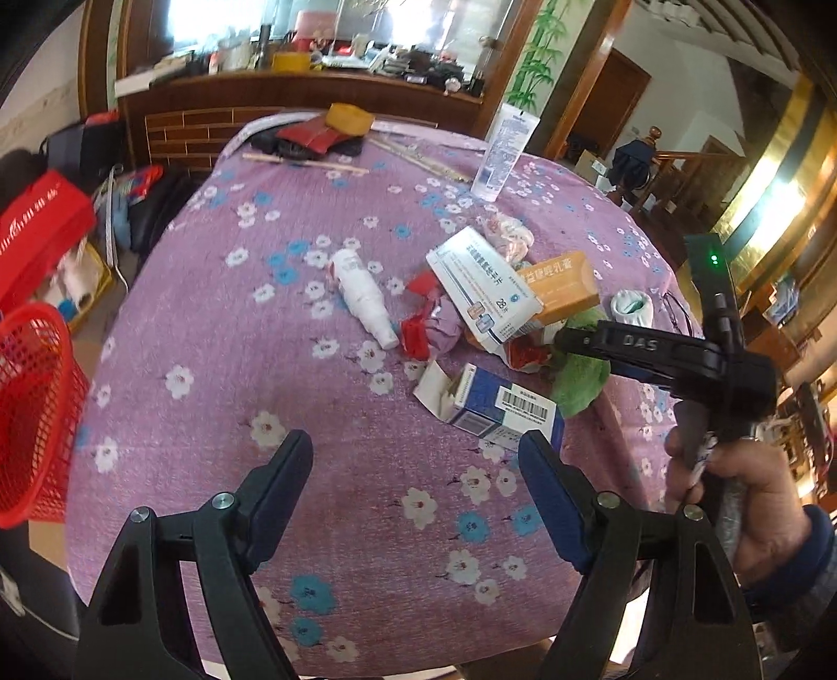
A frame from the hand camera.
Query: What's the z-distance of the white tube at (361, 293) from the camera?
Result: 25 centimetres.
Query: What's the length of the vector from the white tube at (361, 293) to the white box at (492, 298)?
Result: 10 centimetres.
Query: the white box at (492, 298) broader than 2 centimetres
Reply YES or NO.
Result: YES.
